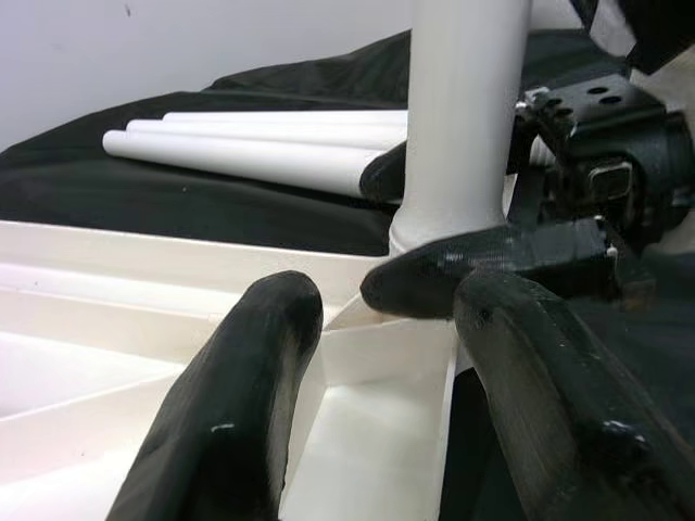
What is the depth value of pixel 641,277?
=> 11.1 cm.
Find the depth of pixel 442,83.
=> 11.9 cm.
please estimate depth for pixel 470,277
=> 10.4 cm.
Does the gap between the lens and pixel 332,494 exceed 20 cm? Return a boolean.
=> False
